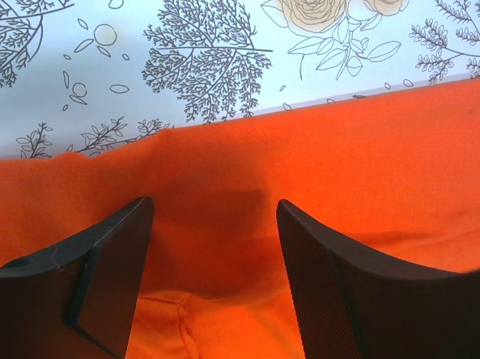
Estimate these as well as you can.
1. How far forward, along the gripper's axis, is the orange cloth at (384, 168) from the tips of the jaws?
~1.1 in
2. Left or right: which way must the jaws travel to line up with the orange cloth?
right
